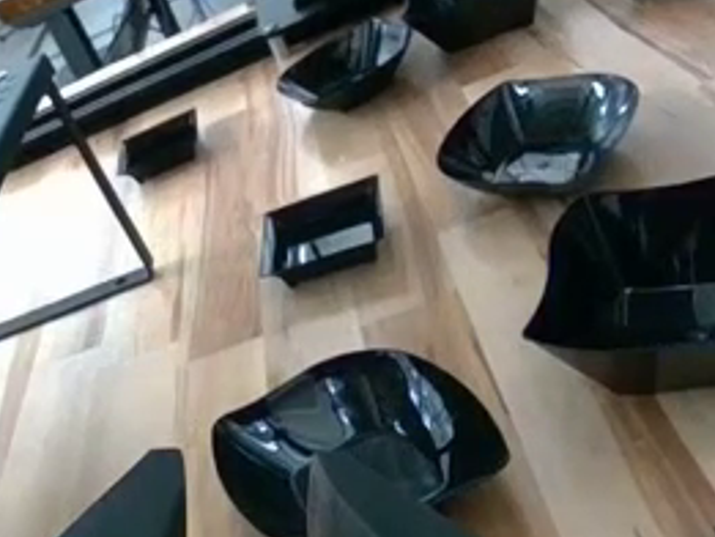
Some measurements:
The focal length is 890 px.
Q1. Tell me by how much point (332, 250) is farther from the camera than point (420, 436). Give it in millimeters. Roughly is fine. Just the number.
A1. 149

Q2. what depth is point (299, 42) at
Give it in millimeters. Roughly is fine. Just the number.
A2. 726

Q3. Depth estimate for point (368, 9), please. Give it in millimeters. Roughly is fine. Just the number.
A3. 723

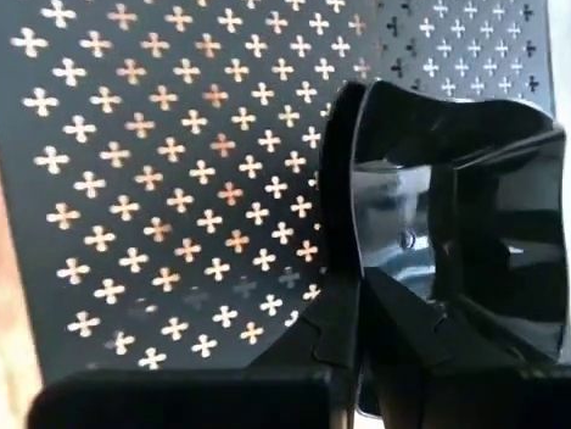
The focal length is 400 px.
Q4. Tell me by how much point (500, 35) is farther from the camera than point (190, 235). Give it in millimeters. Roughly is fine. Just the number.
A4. 35

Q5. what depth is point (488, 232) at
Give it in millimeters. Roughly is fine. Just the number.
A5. 135

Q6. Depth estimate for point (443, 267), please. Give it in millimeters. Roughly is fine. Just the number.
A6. 142

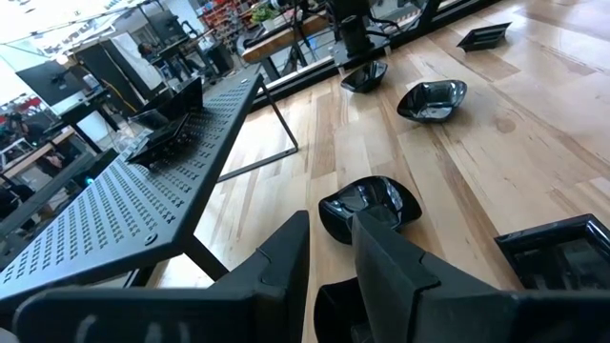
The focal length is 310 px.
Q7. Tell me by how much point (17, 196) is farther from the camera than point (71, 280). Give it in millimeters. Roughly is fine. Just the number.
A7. 2684

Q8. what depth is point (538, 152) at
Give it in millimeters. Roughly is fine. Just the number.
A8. 290

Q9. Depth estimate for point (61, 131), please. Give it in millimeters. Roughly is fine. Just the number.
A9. 3362

